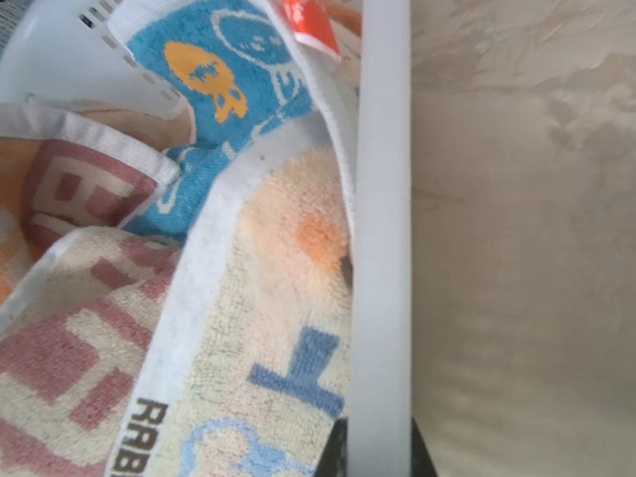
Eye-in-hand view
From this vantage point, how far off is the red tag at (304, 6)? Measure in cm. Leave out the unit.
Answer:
10.2
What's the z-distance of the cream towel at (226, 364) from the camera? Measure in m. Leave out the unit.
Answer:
0.122
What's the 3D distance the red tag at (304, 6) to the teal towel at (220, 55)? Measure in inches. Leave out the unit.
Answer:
2.9
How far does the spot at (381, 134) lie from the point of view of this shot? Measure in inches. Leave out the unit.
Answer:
3.2
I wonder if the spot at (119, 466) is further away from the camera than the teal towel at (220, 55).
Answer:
Nope
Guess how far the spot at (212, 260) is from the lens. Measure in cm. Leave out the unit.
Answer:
11.4
